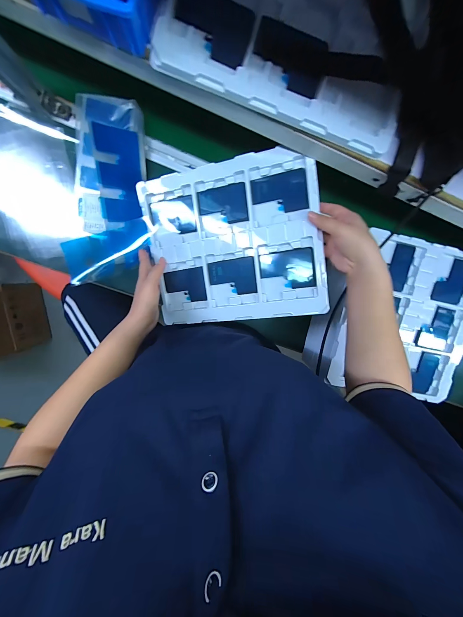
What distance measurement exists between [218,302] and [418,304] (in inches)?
15.81

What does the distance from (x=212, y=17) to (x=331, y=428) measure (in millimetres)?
474

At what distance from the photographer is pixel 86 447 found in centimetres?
19.6

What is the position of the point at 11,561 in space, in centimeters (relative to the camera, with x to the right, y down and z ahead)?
(-12.7, 14.6, 13.8)

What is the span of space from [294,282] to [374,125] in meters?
0.24

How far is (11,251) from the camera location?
52.3 cm

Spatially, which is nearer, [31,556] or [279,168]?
[31,556]

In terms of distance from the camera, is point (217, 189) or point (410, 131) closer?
point (410, 131)

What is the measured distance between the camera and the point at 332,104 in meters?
0.31

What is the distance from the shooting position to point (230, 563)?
126mm

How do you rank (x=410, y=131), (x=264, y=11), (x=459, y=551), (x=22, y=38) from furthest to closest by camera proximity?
(x=22, y=38) > (x=410, y=131) > (x=264, y=11) > (x=459, y=551)

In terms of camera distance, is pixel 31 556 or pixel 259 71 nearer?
pixel 31 556

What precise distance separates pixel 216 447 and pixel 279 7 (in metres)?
0.49

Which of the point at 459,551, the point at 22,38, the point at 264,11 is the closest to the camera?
the point at 459,551

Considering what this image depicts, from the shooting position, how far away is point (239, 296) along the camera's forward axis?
0.45 metres

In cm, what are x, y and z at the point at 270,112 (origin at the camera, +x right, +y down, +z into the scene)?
(5.0, -25.3, 30.8)

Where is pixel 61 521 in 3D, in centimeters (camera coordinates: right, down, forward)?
(-10.9, 13.7, 15.3)

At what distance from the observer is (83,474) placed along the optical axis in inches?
7.01

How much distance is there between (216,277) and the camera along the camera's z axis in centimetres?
45.3

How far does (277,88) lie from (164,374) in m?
0.37

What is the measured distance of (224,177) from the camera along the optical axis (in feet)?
1.38

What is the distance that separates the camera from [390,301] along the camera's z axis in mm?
339

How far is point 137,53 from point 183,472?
0.44 m
